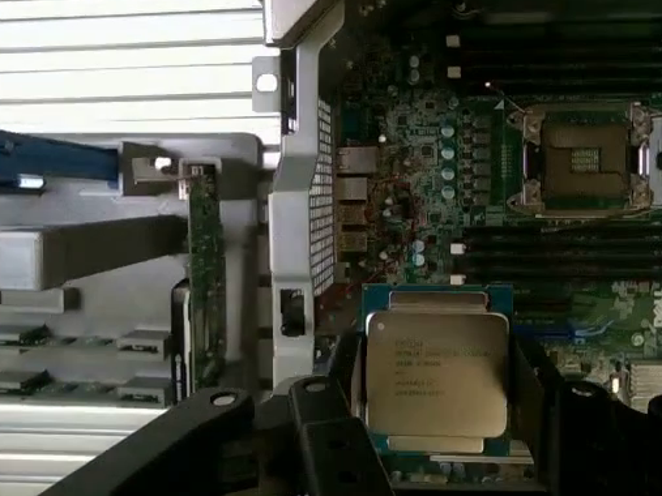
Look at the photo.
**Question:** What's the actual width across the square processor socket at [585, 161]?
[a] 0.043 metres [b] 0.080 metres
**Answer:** [b] 0.080 metres

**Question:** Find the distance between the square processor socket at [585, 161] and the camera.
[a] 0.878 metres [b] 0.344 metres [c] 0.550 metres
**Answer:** [b] 0.344 metres

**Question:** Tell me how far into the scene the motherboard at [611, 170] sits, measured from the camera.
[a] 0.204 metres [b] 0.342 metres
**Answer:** [b] 0.342 metres

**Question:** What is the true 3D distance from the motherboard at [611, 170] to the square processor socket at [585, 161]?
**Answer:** 0.018 metres

